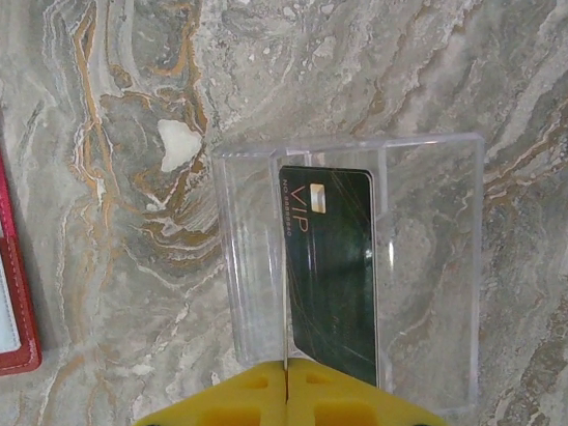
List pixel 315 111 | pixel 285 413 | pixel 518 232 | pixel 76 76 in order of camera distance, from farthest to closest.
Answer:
pixel 518 232, pixel 315 111, pixel 76 76, pixel 285 413

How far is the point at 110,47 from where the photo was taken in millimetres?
158

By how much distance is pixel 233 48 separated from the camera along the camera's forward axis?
16.8 cm

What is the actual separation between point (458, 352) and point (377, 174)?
11.2 centimetres

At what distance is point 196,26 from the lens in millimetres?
164

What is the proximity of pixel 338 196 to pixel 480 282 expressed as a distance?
0.402 ft

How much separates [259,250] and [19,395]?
12.5cm

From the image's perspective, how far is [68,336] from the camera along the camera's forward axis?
0.175 metres

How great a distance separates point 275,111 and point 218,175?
1.47 inches

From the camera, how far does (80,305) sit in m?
0.174

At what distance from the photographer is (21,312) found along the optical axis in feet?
0.544

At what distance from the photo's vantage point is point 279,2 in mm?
169

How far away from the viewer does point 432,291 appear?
21.0 centimetres

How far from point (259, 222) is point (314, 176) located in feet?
0.154

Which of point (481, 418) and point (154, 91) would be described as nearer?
point (154, 91)

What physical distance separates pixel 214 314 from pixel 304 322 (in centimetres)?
4.8

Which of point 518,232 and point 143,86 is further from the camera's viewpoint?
point 518,232

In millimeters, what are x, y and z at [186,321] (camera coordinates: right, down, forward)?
(-45, 50, 185)

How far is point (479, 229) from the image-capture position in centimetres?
21.0

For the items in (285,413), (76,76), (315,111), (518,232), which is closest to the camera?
(285,413)

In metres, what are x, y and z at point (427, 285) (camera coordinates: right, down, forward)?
(0.074, 0.038, 0.209)

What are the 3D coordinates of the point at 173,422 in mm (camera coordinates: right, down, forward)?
(-18, 33, 63)
